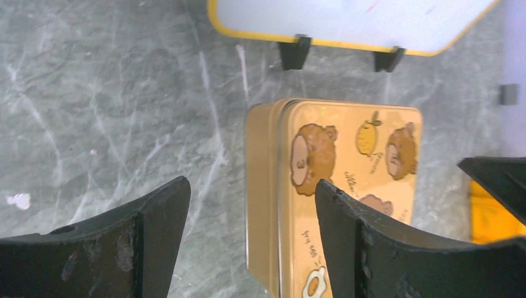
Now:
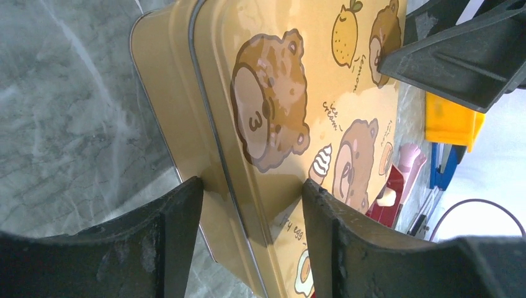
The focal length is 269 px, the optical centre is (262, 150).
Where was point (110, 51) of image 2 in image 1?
[227, 117]
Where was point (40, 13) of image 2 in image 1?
[204, 96]
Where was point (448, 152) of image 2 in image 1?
hidden
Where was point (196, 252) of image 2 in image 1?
[237, 255]
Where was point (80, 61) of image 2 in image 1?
[213, 119]
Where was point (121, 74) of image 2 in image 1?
[228, 129]
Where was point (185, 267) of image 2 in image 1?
on the gripper
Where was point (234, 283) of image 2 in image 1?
[256, 297]
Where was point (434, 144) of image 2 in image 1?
hidden
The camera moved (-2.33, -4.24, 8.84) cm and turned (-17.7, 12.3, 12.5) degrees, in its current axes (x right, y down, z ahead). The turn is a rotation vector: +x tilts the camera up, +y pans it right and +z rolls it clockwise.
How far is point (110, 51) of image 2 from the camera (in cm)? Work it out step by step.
In image 1: (227, 117)
Lens distortion: small
With the camera's turn undone = (227, 117) rotated by (17.7, -12.3, -12.5) degrees = (142, 39)
Disparity in x = 142 - 110 = 32 px
Pixels from centre = 142 - 262 = -120 px
Depth = (focal length · move right - pixels from centre · move ahead) / disparity = (269 · (-2.33) - (-120) · 8.84) / 32 = (-626.77 - (-1060.8)) / 32 = 434.03 / 32 = 13.6 cm
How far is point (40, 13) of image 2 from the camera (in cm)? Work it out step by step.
In image 1: (204, 96)
Lens distortion: small
With the camera's turn undone = (204, 96) rotated by (17.7, -12.3, -12.5) degrees = (105, 17)
Disparity in x = 105 - 40 = 65 px
Pixels from centre = 105 - 262 = -157 px
Depth = (focal length · move right - pixels from centre · move ahead) / disparity = (269 · (-2.33) - (-157) · 8.84) / 65 = (-626.77 - (-1387.88)) / 65 = 761.11 / 65 = 11.7 cm
